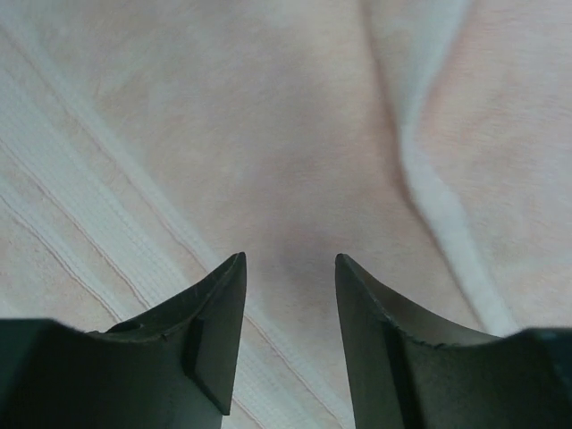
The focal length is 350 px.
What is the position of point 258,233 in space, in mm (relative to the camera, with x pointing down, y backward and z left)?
(7, -179, 17)

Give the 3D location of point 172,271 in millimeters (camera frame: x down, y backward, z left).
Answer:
(28, -188, 65)

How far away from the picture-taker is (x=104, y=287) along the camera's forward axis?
0.194 metres

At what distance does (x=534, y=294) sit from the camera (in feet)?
0.586

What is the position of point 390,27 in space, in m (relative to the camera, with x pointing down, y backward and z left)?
(-0.082, -0.149, -0.041)

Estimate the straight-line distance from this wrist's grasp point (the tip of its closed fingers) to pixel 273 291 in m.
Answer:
0.044

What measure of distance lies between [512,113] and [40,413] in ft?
0.606

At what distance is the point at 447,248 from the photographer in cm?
17.5

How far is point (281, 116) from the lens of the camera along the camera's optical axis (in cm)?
16.2

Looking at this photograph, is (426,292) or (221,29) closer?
(221,29)

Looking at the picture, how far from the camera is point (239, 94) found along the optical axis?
0.161 metres

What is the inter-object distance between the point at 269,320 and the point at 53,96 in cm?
15.6

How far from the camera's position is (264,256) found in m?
0.182

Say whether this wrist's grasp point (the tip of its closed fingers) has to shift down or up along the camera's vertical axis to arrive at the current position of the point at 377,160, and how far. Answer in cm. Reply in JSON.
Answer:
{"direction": "up", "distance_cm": 4.6}

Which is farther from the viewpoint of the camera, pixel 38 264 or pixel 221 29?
pixel 38 264

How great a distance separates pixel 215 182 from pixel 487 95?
13.1 centimetres

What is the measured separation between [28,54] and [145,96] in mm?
58

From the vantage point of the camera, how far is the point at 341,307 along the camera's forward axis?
5.30 inches

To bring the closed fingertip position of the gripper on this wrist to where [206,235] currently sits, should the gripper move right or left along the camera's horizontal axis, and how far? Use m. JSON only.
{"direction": "left", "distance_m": 0.044}

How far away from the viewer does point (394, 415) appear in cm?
7.1

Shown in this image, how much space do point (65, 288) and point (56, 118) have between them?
9.3 cm

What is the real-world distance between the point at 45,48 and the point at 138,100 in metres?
0.048

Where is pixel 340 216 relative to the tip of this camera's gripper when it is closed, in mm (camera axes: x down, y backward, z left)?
(-19, -24, -25)

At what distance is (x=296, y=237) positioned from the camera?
0.178m

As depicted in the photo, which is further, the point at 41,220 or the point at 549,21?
the point at 41,220
